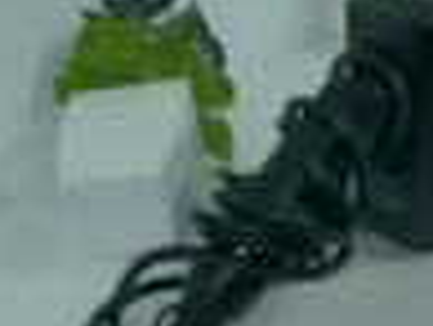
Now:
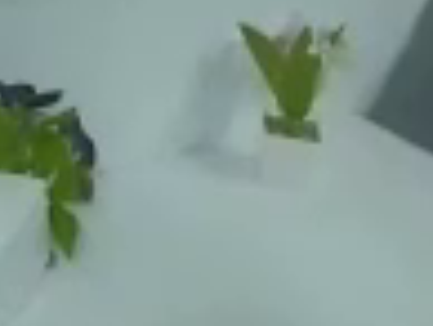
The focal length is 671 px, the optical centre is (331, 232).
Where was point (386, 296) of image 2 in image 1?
out of view
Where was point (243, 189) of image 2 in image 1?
hidden
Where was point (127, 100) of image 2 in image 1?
out of view
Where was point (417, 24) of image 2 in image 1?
out of view
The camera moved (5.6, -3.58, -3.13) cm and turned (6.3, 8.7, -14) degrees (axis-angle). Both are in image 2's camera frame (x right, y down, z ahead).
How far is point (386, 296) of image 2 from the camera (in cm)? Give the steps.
Same point in image 1: out of view, so can't triangulate
Estimated depth ≈ 47.5 cm
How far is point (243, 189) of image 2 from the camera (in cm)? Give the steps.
Same point in image 1: hidden, so can't triangulate
Estimated depth ≈ 56.3 cm
